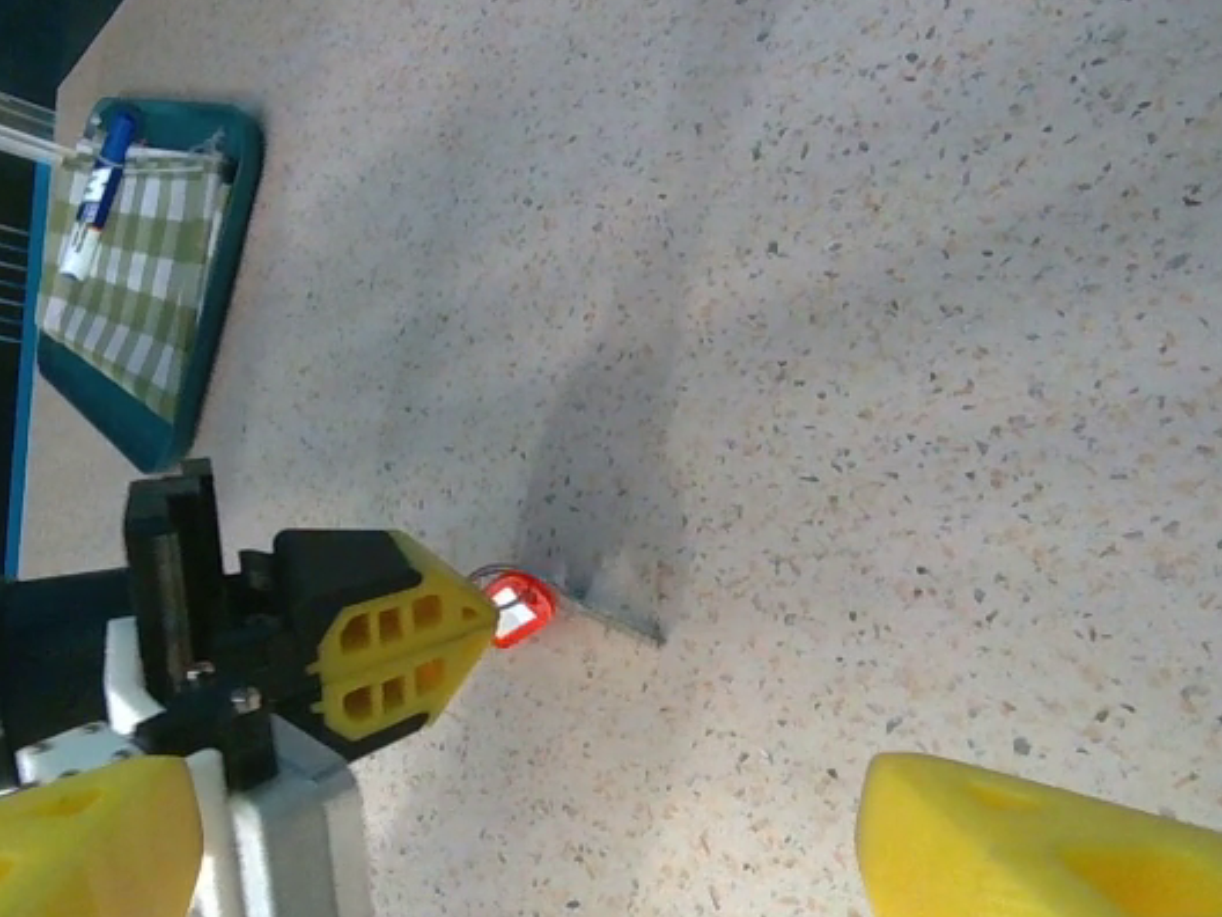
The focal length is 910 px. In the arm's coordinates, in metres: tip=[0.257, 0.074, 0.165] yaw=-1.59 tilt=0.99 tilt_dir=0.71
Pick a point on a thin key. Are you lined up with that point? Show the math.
Thin key: at (628, 626)
Where the gripper would land if lowered straight down: (1029, 721)
Offset right in the picture ≈ -0.113 m
Offset up in the picture ≈ 0.026 m
Picture right, in the arm's axes = (cos(yaw), sin(yaw)) = (cos(-1.59), sin(-1.59)) = (-0.019, -1.000)
Picture up, in the arm's axes = (-sin(yaw), cos(yaw)) = (1.000, -0.019)
Move = offset right × picture right + offset up × picture up = -0.113 × (-0.019, -1.000) + 0.026 × (1.000, -0.019) = (0.028, 0.113) m
New position = tip + move = (0.257, 0.074) + (0.028, 0.113) = (0.285, 0.187) m
Length of the move = √(0.028² + 0.113²) = 0.116 m
Lined up (within 0.02 m)? 0.116 ≥ 0.02, so no
